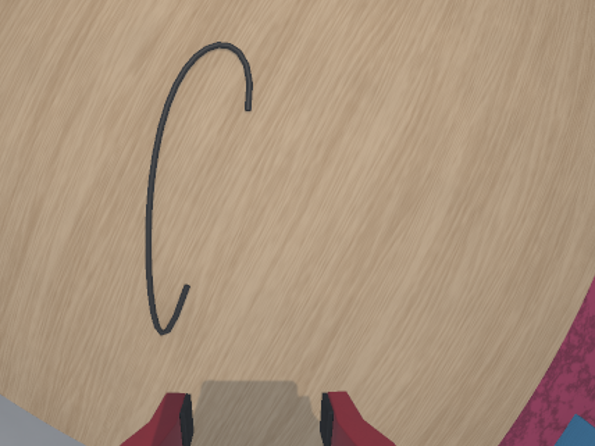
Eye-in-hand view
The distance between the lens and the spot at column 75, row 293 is 33.4 centimeters.
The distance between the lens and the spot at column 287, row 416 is 36.2 centimeters.
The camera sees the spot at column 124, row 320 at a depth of 34.1 centimeters.
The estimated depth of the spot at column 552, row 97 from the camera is 36.5 centimeters.
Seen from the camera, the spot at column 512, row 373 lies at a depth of 38.4 centimeters.
